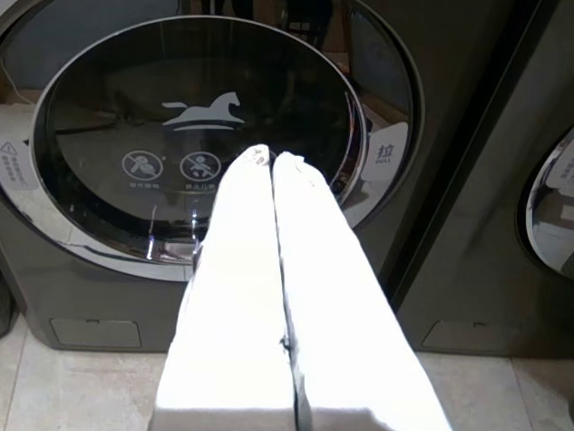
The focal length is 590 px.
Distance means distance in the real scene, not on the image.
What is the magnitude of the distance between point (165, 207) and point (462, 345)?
2.281 ft

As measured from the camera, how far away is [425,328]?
1168 mm

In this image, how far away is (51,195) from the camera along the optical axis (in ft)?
2.505

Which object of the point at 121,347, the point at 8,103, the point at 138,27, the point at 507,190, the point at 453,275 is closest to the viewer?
the point at 138,27

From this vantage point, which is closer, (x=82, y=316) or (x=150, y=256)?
(x=150, y=256)

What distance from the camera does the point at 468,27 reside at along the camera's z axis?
2.138 feet

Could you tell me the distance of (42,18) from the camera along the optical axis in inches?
22.11

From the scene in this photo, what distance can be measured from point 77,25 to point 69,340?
716mm

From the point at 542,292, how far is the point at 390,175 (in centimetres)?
41.8

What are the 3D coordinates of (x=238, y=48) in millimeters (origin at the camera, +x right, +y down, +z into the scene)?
(-52, -178, 636)

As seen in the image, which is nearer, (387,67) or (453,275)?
(387,67)

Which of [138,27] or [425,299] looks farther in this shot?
[425,299]

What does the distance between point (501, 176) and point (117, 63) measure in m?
0.525

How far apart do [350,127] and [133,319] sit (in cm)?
55.7

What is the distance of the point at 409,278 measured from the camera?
1085mm

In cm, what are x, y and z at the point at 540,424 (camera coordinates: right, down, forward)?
(47.9, 39.7, 119.9)

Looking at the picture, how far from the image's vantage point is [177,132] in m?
0.720

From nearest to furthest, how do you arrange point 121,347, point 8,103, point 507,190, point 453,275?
1. point 8,103
2. point 507,190
3. point 453,275
4. point 121,347

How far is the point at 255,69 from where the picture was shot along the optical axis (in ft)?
2.174

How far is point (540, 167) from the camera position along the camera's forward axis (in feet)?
2.667

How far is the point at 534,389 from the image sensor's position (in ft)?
4.073

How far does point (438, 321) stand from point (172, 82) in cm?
71.9

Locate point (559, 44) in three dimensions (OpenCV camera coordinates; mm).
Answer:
(289, -183, 673)
